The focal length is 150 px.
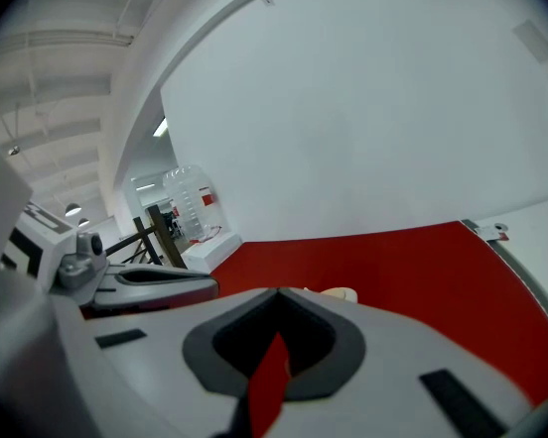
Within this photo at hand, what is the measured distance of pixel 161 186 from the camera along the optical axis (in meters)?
3.82

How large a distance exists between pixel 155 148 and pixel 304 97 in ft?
15.65

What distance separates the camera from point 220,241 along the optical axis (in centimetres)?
84.2

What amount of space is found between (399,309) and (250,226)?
0.77 metres

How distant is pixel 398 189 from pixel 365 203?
0.478 feet

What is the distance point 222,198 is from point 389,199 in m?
0.86

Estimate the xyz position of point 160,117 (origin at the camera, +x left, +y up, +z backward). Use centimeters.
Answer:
(222.9, 197.4, -216.2)

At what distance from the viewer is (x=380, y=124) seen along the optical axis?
1.404ft

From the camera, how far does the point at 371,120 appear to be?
43.6 centimetres

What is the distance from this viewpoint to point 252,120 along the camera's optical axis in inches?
24.49

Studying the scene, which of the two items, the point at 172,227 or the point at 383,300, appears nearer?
the point at 383,300

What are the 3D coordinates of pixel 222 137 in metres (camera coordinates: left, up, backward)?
(0.275, 0.438, -0.720)

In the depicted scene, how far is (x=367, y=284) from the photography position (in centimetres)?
38.1

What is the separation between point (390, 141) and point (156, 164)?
4.97 m

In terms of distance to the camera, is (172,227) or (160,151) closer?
(160,151)

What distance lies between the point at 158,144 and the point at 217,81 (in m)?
4.29

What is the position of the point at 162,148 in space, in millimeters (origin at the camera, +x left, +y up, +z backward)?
(3258, 2048, -3523)

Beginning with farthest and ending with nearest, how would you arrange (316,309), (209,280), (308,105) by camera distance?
(308,105) > (209,280) > (316,309)

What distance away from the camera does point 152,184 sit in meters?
3.62

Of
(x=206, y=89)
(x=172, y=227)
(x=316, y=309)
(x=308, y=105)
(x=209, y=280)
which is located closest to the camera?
(x=316, y=309)

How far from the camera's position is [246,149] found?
0.69 metres

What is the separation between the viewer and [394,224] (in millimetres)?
544
